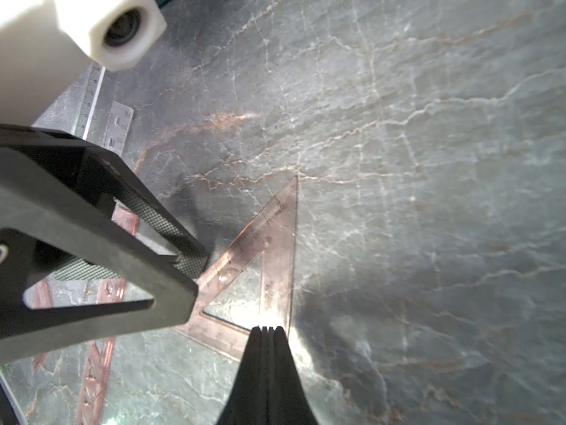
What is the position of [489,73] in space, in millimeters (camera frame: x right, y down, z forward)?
(70, -44, 87)

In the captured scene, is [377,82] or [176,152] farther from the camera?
[176,152]

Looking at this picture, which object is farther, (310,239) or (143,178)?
(143,178)

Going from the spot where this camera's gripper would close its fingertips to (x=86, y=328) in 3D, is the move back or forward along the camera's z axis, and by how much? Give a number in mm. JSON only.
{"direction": "back", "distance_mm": 24}

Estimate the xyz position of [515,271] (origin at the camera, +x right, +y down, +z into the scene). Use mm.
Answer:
(72, 17, 82)

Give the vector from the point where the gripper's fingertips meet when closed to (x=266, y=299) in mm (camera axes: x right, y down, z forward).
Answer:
(0, -9, 21)

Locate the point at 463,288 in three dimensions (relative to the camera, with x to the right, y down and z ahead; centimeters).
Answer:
(6.0, 2.4, 8.7)

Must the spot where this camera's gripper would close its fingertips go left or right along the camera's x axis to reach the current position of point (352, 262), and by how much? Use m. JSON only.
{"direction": "right", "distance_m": 0.036}

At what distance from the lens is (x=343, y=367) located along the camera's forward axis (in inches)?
3.99

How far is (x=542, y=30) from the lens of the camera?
8.2 centimetres

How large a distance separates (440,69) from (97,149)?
155 millimetres

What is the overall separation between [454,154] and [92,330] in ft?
0.443

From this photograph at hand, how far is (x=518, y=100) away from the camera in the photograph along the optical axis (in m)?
0.083

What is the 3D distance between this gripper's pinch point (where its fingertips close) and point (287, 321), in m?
0.019

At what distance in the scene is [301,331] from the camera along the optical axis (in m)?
0.109

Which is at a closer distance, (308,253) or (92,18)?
(92,18)

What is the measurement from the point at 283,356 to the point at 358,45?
0.386 feet

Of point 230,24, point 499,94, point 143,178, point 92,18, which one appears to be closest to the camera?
point 92,18

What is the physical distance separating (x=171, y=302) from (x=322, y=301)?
6.2cm

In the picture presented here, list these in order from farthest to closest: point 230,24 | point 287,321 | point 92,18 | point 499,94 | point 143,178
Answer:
point 143,178
point 230,24
point 287,321
point 499,94
point 92,18

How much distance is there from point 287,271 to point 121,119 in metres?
0.176

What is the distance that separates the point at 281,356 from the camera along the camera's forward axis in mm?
78

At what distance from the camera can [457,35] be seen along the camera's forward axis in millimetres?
91

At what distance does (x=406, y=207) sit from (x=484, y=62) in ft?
0.170

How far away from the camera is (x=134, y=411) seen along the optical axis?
0.507 feet

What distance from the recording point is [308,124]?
0.113 m

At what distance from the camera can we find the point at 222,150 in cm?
13.4
